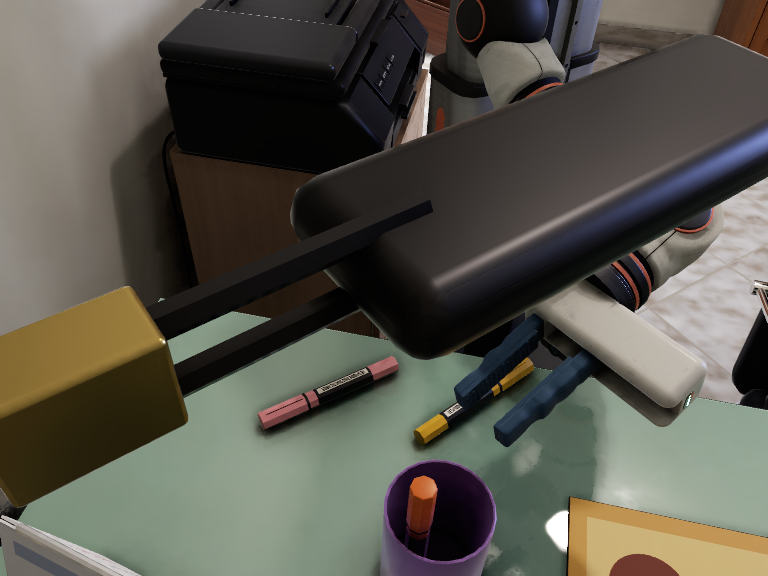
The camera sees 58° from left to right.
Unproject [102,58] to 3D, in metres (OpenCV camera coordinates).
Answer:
(-0.476, -0.388, 1.173)

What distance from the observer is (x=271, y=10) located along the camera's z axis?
1223 mm

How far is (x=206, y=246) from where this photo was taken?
4.642ft

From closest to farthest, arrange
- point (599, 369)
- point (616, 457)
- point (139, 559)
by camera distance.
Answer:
point (599, 369) < point (139, 559) < point (616, 457)

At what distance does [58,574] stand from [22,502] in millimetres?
299

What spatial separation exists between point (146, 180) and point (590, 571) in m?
1.151

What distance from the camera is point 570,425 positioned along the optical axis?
0.637m

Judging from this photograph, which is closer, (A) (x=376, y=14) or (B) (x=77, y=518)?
(B) (x=77, y=518)

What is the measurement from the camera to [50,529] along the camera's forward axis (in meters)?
0.551

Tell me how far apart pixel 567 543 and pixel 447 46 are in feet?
2.086

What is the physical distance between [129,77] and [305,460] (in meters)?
0.939

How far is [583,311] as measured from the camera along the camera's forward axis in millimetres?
490

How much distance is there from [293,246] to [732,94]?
0.184 metres

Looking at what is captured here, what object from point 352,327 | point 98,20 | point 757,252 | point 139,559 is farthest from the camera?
point 757,252

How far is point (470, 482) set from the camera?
49.3 centimetres

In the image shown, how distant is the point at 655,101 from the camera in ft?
0.842

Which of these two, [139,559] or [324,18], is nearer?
[139,559]

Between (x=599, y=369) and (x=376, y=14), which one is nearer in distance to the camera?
(x=599, y=369)

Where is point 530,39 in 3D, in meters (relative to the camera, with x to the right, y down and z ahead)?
(0.135, -0.230, 0.641)

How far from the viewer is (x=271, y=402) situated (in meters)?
0.646

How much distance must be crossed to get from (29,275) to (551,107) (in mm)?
1034

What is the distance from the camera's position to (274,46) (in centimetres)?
111.0

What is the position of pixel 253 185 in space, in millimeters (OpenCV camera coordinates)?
(-240, -189, 1277)
